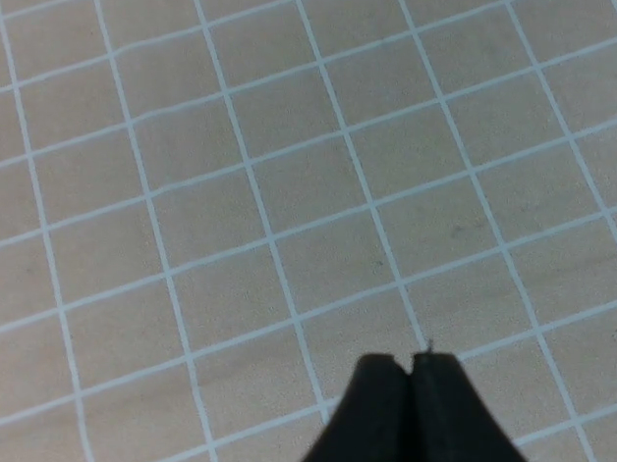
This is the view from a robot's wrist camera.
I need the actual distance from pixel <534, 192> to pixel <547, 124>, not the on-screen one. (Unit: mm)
34
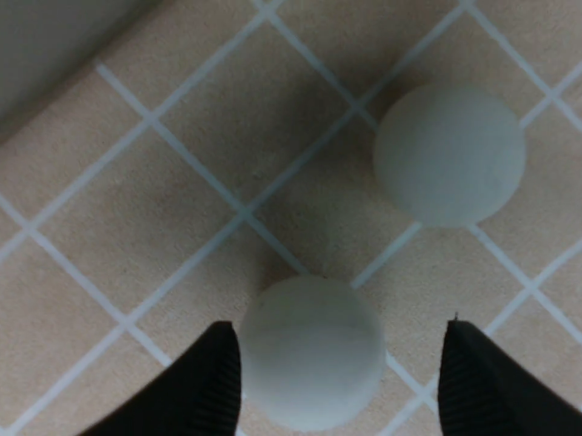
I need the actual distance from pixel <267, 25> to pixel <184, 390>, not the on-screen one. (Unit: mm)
116
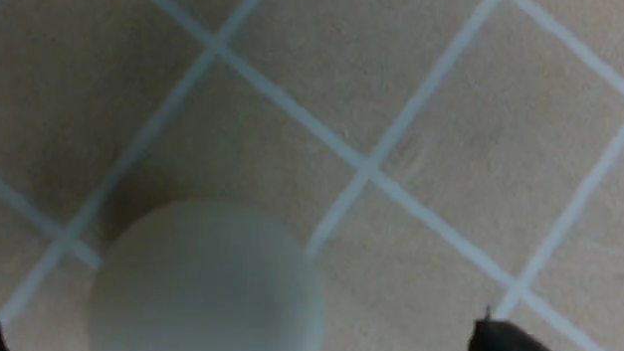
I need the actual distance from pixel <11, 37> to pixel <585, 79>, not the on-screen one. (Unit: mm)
119
